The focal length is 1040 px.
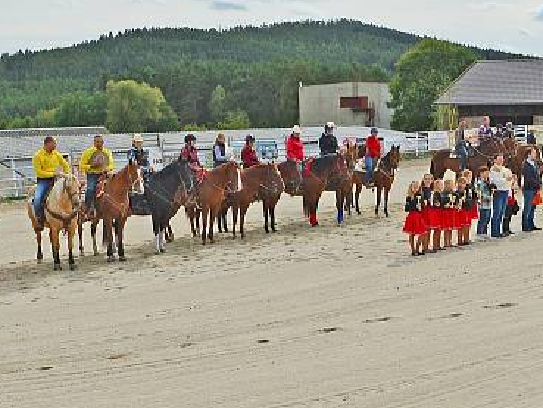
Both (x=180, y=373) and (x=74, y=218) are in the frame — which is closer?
(x=180, y=373)

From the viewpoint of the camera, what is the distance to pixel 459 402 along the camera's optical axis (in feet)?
27.7

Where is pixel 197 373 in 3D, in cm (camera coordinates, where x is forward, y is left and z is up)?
(978, 69, -160)

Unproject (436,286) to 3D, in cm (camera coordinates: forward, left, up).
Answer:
(1389, -219, -110)

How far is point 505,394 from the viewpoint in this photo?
340 inches

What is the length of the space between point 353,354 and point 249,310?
2.77m

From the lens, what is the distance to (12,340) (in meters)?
11.6

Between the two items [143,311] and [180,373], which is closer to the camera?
[180,373]

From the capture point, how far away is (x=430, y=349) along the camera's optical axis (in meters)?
10.3

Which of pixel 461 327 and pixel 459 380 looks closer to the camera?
pixel 459 380

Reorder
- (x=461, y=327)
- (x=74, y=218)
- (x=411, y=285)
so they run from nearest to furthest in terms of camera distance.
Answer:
1. (x=461, y=327)
2. (x=411, y=285)
3. (x=74, y=218)

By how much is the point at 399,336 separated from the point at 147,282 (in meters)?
5.42

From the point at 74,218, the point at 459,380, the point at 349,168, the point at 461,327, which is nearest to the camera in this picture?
the point at 459,380

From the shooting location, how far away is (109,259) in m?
17.5

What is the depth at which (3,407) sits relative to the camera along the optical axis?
350 inches

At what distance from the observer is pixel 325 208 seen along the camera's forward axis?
82.8 feet

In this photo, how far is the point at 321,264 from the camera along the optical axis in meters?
16.4

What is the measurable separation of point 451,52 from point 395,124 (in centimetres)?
792

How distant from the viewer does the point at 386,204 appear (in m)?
23.0

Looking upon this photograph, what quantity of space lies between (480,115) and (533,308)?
4984 cm

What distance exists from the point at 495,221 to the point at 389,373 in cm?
957

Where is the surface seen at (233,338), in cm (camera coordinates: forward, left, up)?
(1124, 41, -145)

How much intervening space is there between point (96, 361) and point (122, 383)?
99 cm
